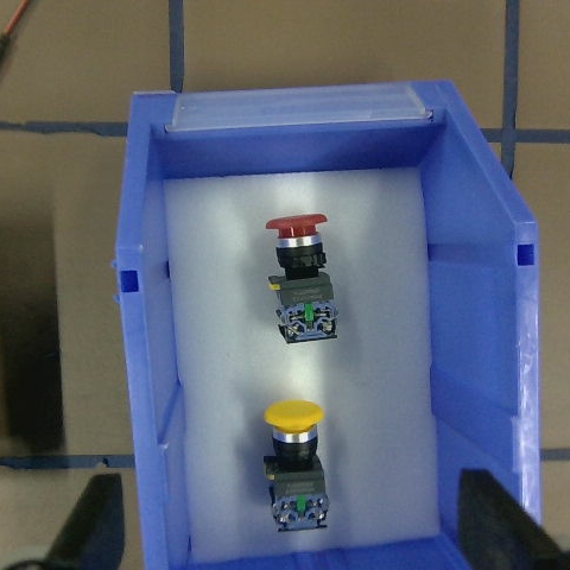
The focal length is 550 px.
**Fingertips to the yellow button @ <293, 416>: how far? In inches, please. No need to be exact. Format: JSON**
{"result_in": 8}

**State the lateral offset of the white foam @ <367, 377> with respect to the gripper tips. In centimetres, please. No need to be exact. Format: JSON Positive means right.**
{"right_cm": 7}

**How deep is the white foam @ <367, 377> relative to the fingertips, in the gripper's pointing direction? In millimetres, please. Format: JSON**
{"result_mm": 232}

